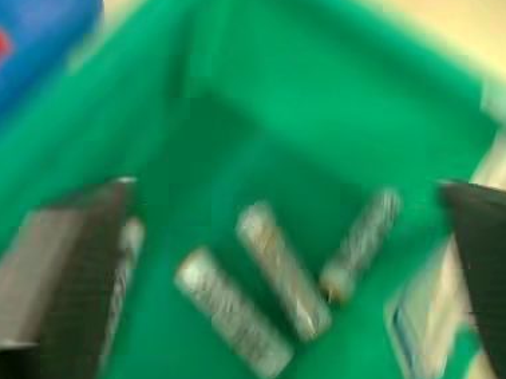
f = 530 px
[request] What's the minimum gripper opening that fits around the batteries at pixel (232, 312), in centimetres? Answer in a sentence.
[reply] The width across the batteries at pixel (232, 312) works out to 1.7 cm.
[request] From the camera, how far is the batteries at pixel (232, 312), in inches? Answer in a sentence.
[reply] The distance from the camera to the batteries at pixel (232, 312) is 7.7 in.
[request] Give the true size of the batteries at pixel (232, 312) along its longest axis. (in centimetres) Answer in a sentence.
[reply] The longest visible dimension of the batteries at pixel (232, 312) is 5.3 cm.
